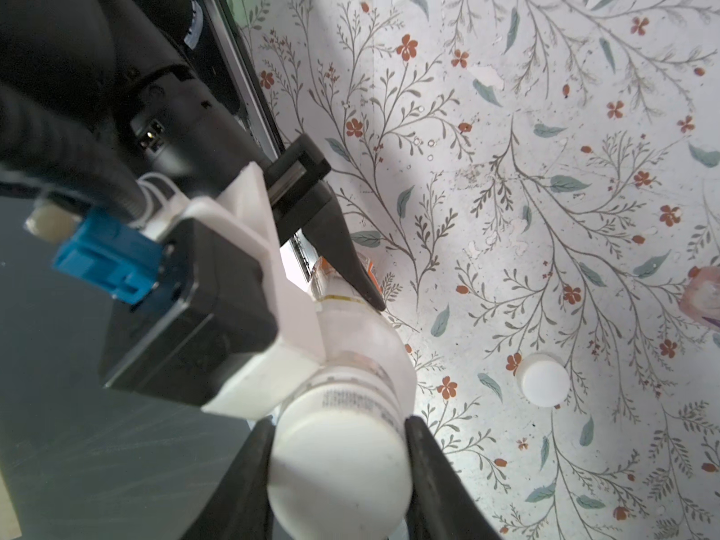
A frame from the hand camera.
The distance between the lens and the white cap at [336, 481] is 3.0 inches.
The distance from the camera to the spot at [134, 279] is 2.4 inches.
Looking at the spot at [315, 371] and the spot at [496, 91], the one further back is the spot at [496, 91].
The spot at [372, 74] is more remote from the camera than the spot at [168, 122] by 5.9 inches.
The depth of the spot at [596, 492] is 11.4 inches.
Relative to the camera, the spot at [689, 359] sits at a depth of 10.9 inches.
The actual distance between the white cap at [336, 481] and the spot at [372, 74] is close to 11.3 inches.
